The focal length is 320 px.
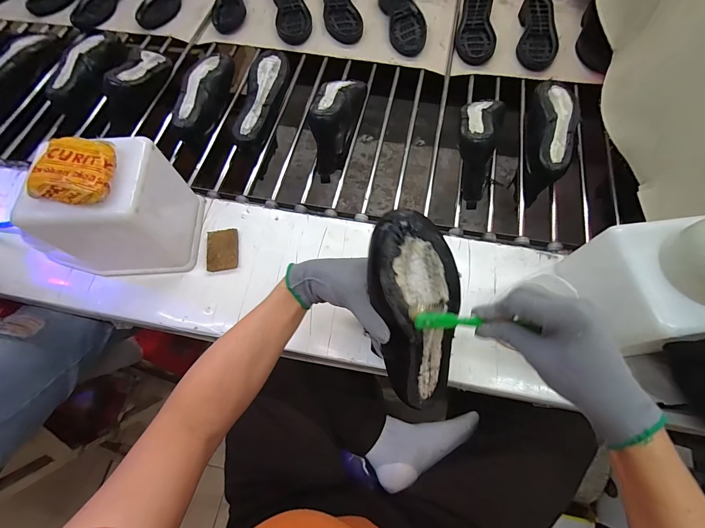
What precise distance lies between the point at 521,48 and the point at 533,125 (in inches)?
11.08

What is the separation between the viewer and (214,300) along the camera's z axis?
1.655ft

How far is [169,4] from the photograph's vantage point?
879mm

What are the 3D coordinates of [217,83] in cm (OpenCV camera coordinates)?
(-29.0, -38.9, 69.7)

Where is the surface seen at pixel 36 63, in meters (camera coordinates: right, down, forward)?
(-0.733, -0.466, 0.753)

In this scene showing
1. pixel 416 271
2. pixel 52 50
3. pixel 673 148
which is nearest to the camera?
pixel 416 271

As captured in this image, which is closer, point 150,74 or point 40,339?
point 40,339

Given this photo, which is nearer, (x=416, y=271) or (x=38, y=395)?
(x=416, y=271)

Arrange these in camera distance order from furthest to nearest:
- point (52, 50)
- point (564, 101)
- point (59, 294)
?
1. point (52, 50)
2. point (564, 101)
3. point (59, 294)

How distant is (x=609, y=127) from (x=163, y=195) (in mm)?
746

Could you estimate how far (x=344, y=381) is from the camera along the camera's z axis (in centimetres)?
60.2

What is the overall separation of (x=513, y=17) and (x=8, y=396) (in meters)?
1.33

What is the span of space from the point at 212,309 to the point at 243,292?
0.168ft

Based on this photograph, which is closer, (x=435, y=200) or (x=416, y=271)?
(x=416, y=271)

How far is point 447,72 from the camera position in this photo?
758 mm

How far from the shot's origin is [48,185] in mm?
374

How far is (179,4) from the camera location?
883 millimetres

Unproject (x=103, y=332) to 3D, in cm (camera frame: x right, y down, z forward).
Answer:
(-48.7, 13.4, 63.3)

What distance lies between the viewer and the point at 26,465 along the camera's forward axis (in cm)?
69.8

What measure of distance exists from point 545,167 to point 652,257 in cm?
28.5

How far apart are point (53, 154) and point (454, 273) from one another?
483 mm

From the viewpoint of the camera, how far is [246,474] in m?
0.51

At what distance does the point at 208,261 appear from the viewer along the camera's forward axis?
0.53m
